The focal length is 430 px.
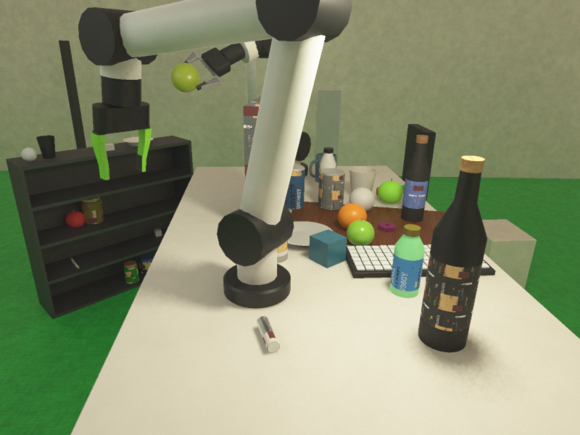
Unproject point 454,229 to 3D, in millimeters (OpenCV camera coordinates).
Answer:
(234, 17, 611)

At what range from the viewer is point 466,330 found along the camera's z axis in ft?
2.188

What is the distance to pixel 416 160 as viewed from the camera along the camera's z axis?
1.126 m

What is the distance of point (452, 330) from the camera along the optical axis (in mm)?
657

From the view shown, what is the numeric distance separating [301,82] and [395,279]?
0.411 metres

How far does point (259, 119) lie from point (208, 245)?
0.439 m

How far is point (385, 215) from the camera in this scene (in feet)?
3.998

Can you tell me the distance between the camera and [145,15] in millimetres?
728

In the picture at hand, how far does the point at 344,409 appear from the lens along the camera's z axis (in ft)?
1.847

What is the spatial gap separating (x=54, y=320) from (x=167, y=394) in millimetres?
1663

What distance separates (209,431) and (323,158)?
917 mm

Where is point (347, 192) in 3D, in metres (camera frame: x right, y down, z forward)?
(0.189, -0.082, 1.410)

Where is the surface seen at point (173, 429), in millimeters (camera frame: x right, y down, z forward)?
(-144, 262, 530)

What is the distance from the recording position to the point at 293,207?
1241mm

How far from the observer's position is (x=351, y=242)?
101.6 cm

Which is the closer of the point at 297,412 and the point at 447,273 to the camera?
the point at 297,412

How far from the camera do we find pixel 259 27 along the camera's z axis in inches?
24.63

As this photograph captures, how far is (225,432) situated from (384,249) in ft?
1.882

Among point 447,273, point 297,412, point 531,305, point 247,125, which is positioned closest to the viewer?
point 297,412

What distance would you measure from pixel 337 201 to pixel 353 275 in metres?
0.394

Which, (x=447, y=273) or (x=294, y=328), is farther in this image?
(x=294, y=328)

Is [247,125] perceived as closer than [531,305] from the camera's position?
No

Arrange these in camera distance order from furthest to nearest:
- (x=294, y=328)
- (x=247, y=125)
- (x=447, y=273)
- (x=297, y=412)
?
(x=247, y=125), (x=294, y=328), (x=447, y=273), (x=297, y=412)
